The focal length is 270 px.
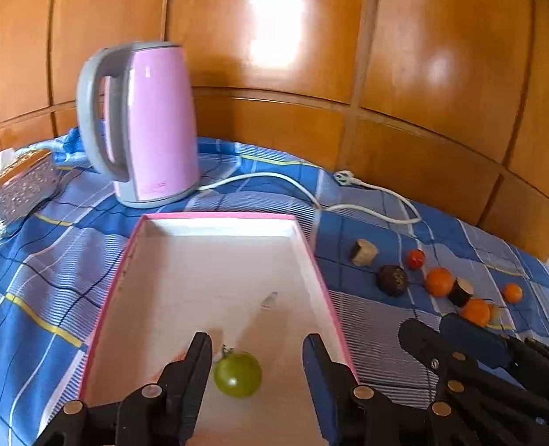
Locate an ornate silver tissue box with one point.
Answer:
(12, 191)

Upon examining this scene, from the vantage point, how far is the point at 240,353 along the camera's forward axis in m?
0.165

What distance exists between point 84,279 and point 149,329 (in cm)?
10.6

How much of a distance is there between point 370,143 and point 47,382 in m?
0.598

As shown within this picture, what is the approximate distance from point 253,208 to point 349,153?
0.267 meters

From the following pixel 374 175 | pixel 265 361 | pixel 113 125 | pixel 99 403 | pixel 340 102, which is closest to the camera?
pixel 99 403

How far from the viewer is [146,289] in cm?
23.2

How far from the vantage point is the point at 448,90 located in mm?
410

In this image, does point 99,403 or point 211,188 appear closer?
point 99,403

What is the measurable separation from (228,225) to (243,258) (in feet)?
0.164

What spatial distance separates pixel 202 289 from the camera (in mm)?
246

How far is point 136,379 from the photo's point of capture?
15.6 cm

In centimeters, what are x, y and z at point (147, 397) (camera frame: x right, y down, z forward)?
(-3.7, 5.0, 6.1)

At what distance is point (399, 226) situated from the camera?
0.423 metres

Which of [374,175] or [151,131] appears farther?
[374,175]

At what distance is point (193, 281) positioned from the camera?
25.3 cm

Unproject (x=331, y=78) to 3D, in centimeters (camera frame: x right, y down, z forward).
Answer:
(10.8, -27.6, 45.2)

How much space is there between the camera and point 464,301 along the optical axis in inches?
11.09
